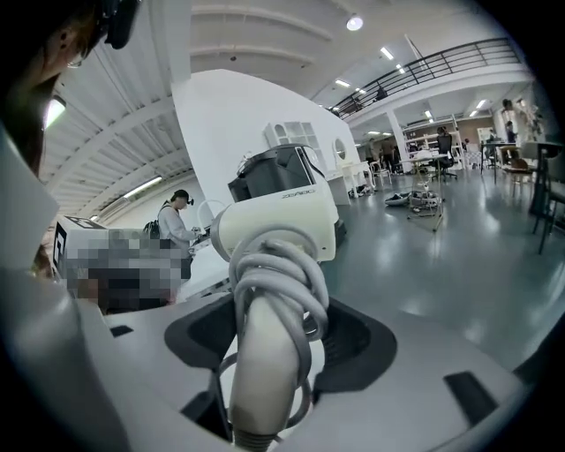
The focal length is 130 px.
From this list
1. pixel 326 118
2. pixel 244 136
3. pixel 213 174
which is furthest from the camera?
pixel 326 118

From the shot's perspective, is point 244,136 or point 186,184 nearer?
point 244,136

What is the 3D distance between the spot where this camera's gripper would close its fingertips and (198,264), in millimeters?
817

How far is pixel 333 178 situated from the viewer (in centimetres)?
220.4

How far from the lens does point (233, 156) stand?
1842mm

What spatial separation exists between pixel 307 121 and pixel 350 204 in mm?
1950

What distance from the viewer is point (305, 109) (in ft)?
7.621

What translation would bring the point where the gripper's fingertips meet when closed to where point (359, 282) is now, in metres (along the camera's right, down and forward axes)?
(0.543, 0.312, 0.669)

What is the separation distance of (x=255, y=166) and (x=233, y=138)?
134.8cm

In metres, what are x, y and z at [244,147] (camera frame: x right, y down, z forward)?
(-0.565, -1.287, 1.907)

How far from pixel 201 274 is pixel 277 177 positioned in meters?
0.791

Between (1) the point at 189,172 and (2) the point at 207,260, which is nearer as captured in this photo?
(2) the point at 207,260

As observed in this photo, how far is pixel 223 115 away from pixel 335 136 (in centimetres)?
251.3

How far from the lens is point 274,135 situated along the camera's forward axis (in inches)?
77.14

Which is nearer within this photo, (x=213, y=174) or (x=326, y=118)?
(x=213, y=174)

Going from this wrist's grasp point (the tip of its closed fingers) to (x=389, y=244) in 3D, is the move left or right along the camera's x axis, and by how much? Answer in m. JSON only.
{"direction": "right", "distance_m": 0.978}

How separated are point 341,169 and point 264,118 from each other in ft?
5.581

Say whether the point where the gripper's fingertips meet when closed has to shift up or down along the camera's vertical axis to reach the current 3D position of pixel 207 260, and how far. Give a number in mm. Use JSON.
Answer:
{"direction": "down", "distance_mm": 144}

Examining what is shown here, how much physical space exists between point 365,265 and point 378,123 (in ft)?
21.115

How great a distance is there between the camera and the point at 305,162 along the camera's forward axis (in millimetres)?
1011

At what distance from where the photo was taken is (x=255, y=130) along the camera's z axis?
195.5 cm

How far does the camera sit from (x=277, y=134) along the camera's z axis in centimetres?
199.7

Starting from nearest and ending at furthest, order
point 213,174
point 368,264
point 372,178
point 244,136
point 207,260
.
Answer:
point 207,260, point 368,264, point 213,174, point 244,136, point 372,178

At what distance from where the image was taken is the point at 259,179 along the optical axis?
1031mm

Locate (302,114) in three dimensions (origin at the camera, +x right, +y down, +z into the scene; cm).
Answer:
(48.5, -241.7, 229.8)

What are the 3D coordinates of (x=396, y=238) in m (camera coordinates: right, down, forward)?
(1.088, 0.097, 1.001)

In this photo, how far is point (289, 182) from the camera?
959 millimetres
